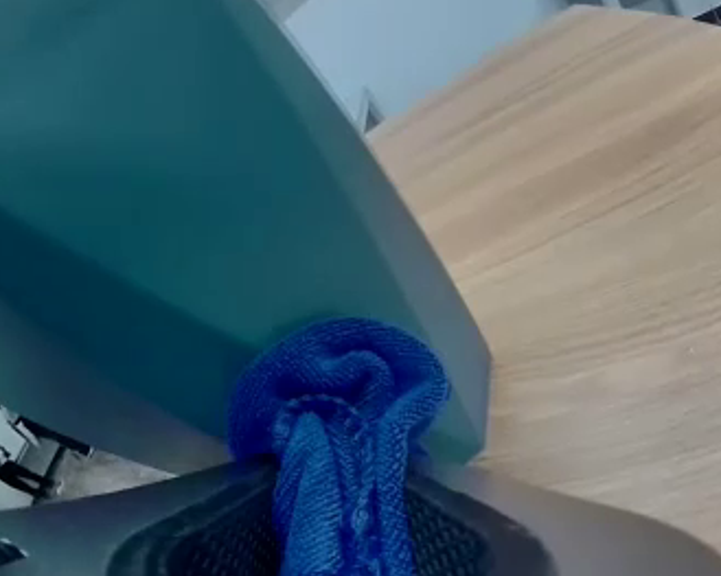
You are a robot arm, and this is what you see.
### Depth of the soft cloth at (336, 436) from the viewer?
82 millimetres

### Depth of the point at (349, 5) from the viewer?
1530 millimetres

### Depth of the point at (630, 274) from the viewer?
188 millimetres

